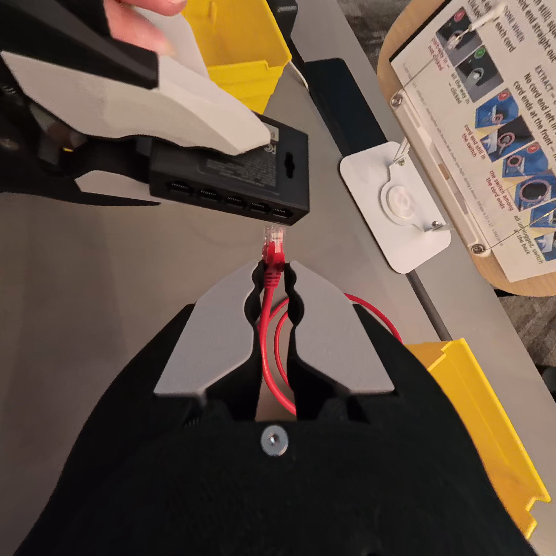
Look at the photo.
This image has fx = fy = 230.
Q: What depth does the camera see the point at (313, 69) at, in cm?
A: 42.4 cm
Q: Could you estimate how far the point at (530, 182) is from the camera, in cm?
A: 22.7 cm
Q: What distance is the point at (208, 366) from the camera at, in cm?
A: 7.1 cm
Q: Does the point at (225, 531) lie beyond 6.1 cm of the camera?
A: nope
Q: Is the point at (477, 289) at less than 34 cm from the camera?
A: nope
